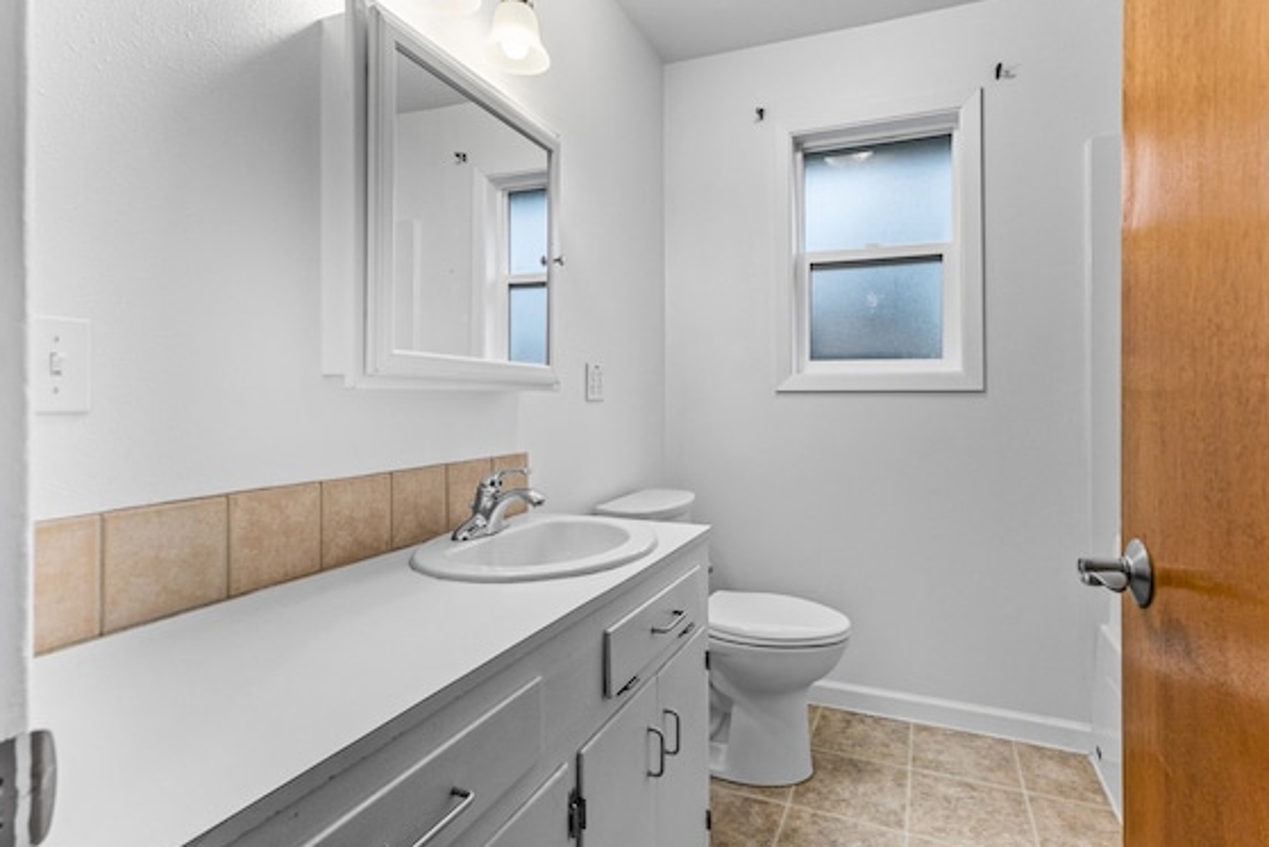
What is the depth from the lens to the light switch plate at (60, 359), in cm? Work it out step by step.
Opposite edges: (61, 316), (60, 414)
Real span parallel to the image plane ≈ 11.7 cm
Apparent span = √((61 − 60)² + (414 − 316)²) = 98 px
Focal length ≈ 630 px
Distance from the camera = focal length × real span ÷ apparent span = 630 × 11.7 ÷ 98 = 75.2 cm
